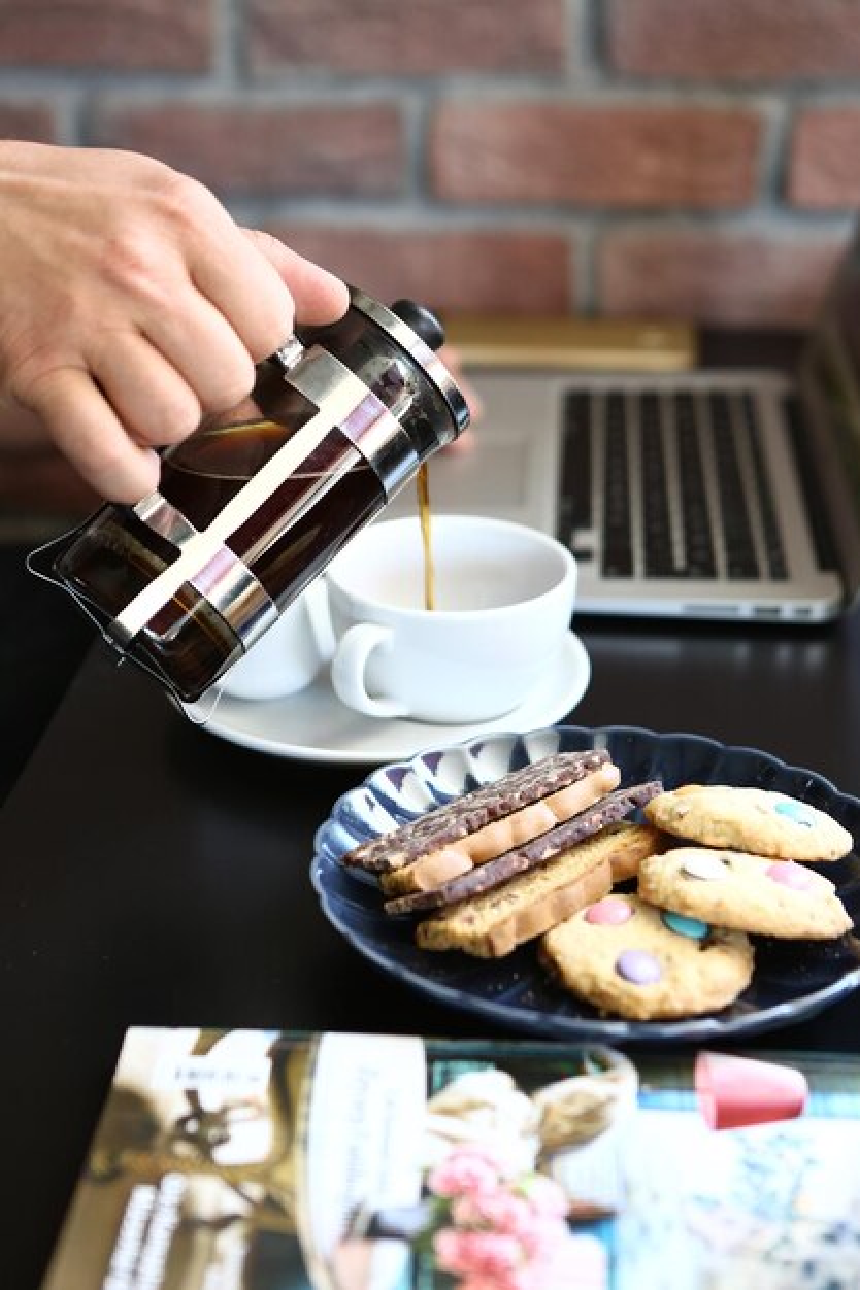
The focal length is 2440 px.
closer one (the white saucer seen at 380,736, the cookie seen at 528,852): cookie
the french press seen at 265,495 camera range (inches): 32.8
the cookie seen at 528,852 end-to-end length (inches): 3.9
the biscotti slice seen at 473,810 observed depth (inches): 32.2
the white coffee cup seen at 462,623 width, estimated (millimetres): 95
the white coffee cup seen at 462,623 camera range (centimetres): 91.9
